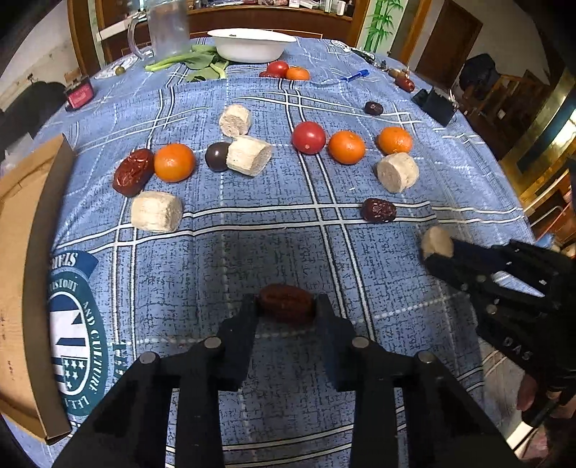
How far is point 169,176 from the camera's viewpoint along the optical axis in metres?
0.146

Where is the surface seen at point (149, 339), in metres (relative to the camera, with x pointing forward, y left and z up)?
(0.106, 0.084, -0.059)

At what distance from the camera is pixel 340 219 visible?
16.0 cm

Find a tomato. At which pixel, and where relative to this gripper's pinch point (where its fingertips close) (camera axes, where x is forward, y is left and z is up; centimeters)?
(309, 137), offset (3.9, -1.9, 12.2)

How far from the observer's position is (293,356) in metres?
0.115

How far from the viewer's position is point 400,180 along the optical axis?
16.0cm

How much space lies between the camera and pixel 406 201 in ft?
0.585

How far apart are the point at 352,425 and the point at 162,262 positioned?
160 mm

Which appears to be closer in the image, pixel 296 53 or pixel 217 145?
pixel 217 145

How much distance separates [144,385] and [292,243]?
0.119 metres

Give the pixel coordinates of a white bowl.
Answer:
(252, 45)

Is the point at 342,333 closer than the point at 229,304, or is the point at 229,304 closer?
the point at 342,333

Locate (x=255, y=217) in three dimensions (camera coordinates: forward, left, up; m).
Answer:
(0.153, 0.022, 0.018)

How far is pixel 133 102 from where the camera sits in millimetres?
187

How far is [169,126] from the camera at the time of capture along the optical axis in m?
0.187

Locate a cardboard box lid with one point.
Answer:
[22, 274]

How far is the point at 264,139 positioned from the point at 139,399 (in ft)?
0.672

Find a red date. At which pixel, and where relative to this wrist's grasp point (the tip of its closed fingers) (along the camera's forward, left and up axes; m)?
[286,301], offset (-0.017, 0.000, 0.004)

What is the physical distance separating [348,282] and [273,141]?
0.458ft

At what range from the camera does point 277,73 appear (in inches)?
9.52

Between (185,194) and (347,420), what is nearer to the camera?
(347,420)
